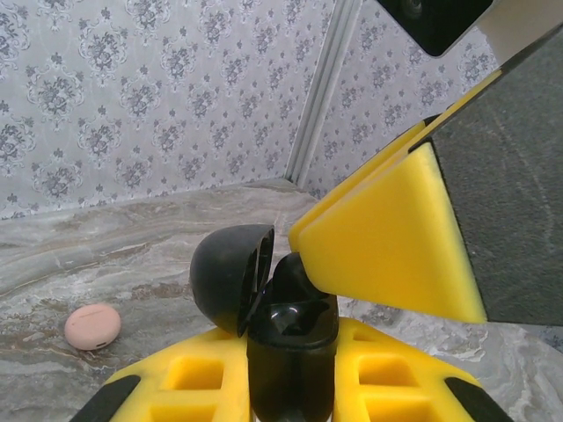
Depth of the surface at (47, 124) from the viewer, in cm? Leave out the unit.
46.0

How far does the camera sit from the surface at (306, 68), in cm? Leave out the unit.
77.5

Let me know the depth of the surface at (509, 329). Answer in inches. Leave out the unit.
21.8

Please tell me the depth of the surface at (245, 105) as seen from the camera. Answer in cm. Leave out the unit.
69.6

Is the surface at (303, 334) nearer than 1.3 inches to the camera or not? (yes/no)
No

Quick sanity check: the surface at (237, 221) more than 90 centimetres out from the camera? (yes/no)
No

